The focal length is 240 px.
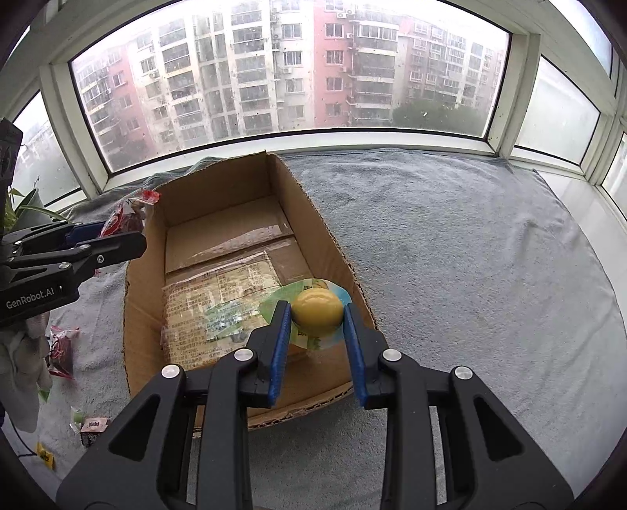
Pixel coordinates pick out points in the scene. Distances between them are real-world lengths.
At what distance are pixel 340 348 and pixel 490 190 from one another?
0.365m

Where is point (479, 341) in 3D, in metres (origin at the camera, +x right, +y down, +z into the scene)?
(0.158, 0.089, 0.180)

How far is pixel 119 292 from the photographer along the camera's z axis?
218mm

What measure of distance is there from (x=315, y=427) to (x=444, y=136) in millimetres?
525

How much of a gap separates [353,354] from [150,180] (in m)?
0.432

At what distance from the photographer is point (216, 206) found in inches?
11.26

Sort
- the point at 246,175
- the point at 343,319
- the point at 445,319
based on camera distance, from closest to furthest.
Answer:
the point at 343,319
the point at 445,319
the point at 246,175

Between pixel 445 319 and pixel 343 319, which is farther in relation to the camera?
pixel 445 319

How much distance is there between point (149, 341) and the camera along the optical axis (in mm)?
152

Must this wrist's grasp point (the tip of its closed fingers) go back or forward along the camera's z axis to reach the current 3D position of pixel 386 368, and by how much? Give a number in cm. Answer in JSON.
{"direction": "back", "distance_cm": 5.8}

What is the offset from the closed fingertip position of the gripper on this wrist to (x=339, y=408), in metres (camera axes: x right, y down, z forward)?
(0.018, 0.087, 0.027)

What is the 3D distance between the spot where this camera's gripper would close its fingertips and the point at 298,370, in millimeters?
74

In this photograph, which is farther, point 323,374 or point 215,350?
point 323,374

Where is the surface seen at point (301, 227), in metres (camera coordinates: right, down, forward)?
(-0.013, -0.021, 0.236)

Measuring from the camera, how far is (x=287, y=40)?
0.262 metres

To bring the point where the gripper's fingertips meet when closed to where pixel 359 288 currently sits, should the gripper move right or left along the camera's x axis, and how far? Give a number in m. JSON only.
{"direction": "right", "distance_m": 0.028}

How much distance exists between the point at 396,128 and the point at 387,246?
280 mm

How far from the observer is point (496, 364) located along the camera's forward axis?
162 millimetres

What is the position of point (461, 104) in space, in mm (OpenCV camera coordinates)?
(298, -291, 361)

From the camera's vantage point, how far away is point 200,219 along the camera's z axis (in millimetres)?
284

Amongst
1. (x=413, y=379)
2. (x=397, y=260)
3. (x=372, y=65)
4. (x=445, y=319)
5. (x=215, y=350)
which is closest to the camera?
(x=413, y=379)

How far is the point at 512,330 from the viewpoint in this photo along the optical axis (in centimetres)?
18.1

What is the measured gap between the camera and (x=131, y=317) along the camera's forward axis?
14.3 centimetres

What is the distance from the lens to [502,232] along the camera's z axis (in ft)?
0.874

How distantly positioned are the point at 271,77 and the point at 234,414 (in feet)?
1.341

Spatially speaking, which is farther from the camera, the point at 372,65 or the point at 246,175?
the point at 372,65

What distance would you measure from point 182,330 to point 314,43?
404mm
